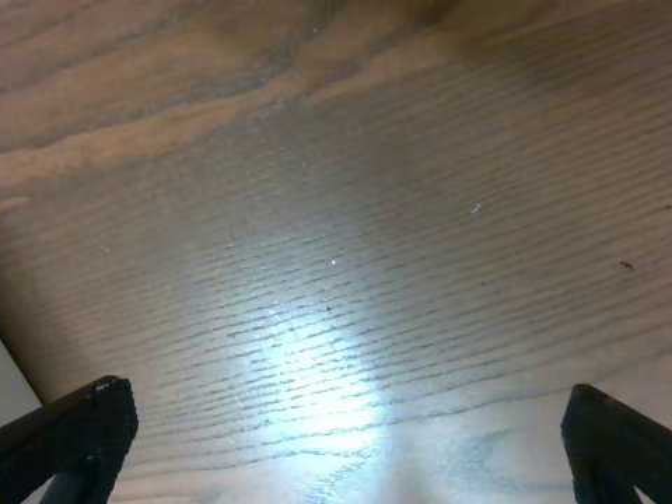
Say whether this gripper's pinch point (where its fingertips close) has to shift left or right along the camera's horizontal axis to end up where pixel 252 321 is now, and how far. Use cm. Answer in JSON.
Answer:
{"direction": "left", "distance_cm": 4.2}

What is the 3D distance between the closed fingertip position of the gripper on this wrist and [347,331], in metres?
0.13

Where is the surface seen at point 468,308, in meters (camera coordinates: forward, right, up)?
(0.213, 0.062, -0.027)

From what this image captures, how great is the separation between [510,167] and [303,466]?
186mm

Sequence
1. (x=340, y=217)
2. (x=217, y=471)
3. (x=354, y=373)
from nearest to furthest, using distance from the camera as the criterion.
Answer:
(x=340, y=217) < (x=354, y=373) < (x=217, y=471)

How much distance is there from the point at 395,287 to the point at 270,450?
0.374 feet

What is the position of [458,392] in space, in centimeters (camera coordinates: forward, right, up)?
(22.6, 6.1, -7.0)

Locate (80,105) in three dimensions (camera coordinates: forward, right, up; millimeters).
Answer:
(201, -113, 65)

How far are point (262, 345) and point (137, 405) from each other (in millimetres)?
79

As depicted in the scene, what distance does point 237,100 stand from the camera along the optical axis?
0.20 m

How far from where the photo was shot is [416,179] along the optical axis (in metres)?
0.20

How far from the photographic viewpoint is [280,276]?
0.709ft

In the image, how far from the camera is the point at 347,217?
0.21 meters

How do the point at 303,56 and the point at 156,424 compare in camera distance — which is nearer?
the point at 303,56

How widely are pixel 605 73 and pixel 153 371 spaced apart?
0.822 feet

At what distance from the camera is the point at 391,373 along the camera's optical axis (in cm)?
22.6

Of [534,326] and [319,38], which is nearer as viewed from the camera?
[319,38]

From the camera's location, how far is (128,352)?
0.23 m

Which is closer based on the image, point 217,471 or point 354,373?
point 354,373

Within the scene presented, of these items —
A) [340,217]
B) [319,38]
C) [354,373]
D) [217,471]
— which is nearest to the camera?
[319,38]

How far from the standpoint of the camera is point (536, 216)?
7.81 inches

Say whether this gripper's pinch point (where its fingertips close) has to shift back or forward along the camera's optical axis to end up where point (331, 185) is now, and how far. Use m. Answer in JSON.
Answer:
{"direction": "forward", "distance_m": 0.107}

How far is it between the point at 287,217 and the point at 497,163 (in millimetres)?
95

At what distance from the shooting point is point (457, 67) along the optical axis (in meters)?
0.18

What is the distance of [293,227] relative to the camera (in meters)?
0.21

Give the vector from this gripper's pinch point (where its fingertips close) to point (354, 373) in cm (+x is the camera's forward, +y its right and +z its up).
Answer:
(13.2, 0.8, -2.6)
